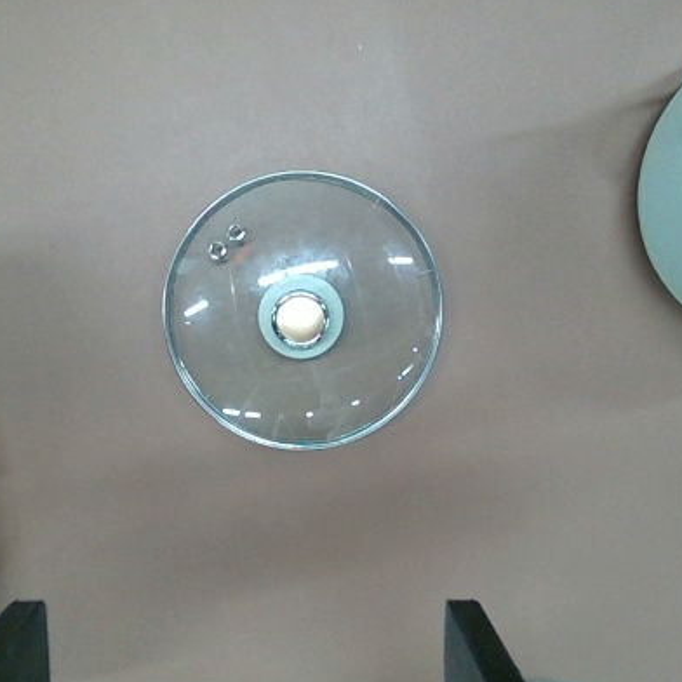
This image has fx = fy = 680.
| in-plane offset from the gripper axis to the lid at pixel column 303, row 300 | Right by 2.0 cm, up by 7.8 cm. |
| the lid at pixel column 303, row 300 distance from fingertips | 41.3 cm. |
